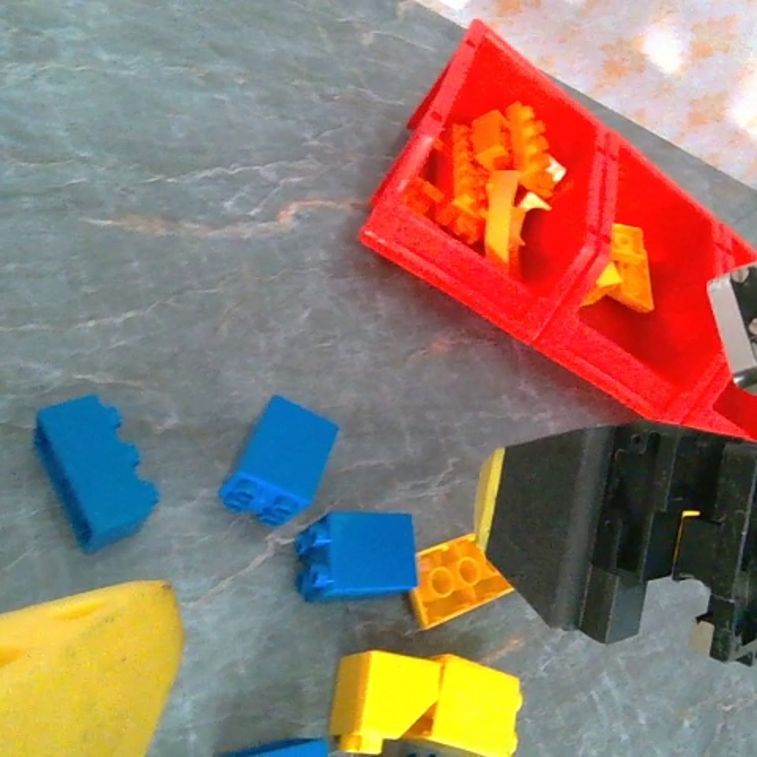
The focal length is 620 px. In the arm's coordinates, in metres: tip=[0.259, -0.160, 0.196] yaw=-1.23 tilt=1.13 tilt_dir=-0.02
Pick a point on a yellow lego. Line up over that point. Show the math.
Yellow lego: at (459, 579)
Where the gripper would land: (180, 699)
Error right in the picture ≈ 0.104 m
Error up in the picture ≈ 0.052 m
Picture right, in the arm's axes = (cos(yaw), sin(yaw)) = (cos(-1.23), sin(-1.23)) = (0.334, -0.942)
Picture up, in the arm's axes = (-sin(yaw), cos(yaw)) = (0.942, 0.334)
Move = error right · picture right + error up · picture up = 0.104 · (0.334, -0.942) + 0.052 · (0.942, 0.334) = (0.084, -0.081) m
New position = tip + move = (0.259, -0.160) + (0.084, -0.081) = (0.343, -0.241) m
Length of the move = √(0.084² + (-0.081)²) = 0.117 m
Lined up to begin with (within 0.02 m)? 0.117 ≥ 0.02, so no
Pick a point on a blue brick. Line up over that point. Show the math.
Blue brick: at (275, 480)
Where the gripper would land: (180, 699)
Error right in the picture ≈ 0.011 m
Error up in the picture ≈ 0.076 m
Picture right, in the arm's axes = (cos(yaw), sin(yaw)) = (cos(-1.23), sin(-1.23)) = (0.334, -0.942)
Picture up, in the arm's axes = (-sin(yaw), cos(yaw)) = (0.942, 0.334)
Move = error right · picture right + error up · picture up = 0.011 · (0.334, -0.942) + 0.076 · (0.942, 0.334) = (0.075, 0.015) m
New position = tip + move = (0.259, -0.160) + (0.075, 0.015) = (0.334, -0.145) m
Length of the move = √(0.075² + 0.015²) = 0.076 m
Lined up to begin with (within 0.02 m)? 0.076 ≥ 0.02, so no
